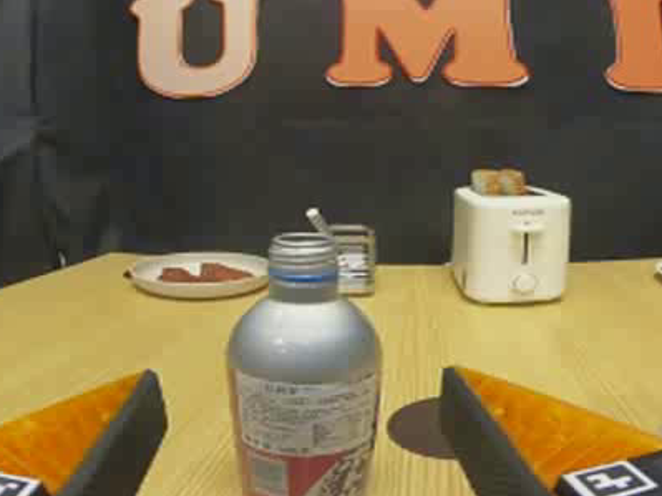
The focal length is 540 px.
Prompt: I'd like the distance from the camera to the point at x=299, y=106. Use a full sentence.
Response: Looking through the camera, the point at x=299, y=106 is about 87.1 cm away.

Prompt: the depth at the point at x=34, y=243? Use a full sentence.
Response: The camera is separated from the point at x=34, y=243 by 101.9 cm.

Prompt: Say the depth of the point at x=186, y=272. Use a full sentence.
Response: From where the picture was taken, the point at x=186, y=272 is about 76.7 cm away.

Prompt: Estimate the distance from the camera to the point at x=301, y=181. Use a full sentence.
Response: The depth at the point at x=301, y=181 is 90.2 cm.

